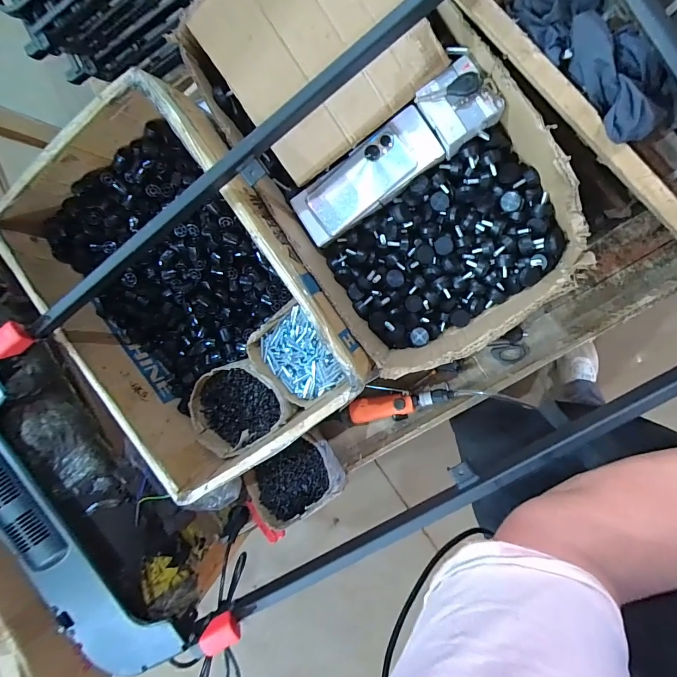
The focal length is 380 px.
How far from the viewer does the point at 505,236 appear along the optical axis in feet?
1.706

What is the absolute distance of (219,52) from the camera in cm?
49.9

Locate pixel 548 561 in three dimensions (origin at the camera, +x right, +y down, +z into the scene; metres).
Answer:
(0.135, 0.140, 0.247)

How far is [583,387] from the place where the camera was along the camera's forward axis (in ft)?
3.659

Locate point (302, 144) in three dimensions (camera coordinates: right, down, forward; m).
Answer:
(-0.048, -0.271, 0.514)

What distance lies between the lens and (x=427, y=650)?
0.759 ft

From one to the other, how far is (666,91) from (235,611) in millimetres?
815

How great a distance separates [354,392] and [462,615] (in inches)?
11.08

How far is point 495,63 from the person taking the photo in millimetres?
416

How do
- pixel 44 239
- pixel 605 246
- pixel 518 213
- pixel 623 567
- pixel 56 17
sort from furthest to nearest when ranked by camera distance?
1. pixel 56 17
2. pixel 44 239
3. pixel 605 246
4. pixel 518 213
5. pixel 623 567

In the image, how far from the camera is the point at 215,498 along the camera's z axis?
2.436 ft

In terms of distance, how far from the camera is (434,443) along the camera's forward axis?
4.862ft

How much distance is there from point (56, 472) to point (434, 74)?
0.802 meters

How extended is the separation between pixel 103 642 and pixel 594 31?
978 mm

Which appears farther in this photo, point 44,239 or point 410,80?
point 44,239

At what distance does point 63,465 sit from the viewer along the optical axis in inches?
25.74

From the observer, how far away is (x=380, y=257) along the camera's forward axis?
1.915ft

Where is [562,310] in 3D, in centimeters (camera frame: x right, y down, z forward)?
(37.4, -5.0, 61.2)

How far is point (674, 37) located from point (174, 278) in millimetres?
684

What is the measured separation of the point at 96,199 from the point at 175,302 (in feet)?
0.628

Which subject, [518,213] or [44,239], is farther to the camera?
[44,239]

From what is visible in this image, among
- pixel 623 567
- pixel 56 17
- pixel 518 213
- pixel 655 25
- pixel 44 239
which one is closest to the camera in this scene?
pixel 623 567

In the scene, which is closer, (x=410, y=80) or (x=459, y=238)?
(x=410, y=80)
